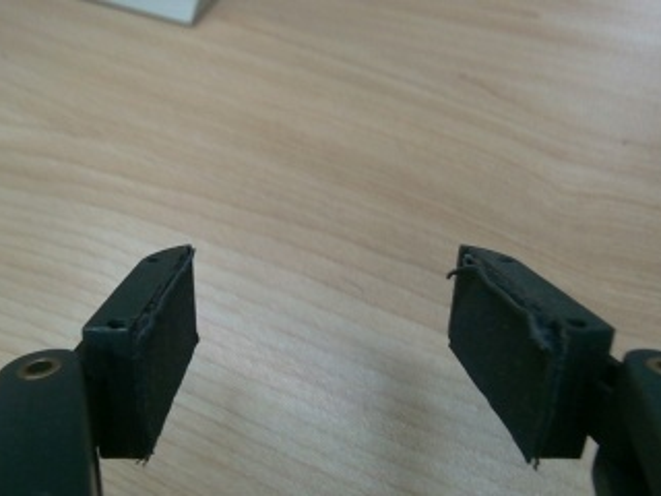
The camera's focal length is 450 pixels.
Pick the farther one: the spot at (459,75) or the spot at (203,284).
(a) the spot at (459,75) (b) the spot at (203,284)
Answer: (a) the spot at (459,75)
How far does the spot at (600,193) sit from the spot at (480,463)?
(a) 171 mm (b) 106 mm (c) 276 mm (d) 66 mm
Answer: (b) 106 mm
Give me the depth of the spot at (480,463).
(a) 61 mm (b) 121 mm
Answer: (b) 121 mm
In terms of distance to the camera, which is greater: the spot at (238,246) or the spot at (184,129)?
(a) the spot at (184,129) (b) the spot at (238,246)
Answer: (a) the spot at (184,129)
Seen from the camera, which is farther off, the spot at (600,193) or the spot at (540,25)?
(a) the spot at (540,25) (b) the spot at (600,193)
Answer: (a) the spot at (540,25)
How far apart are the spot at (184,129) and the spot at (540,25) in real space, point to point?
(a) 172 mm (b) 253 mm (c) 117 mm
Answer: (a) 172 mm
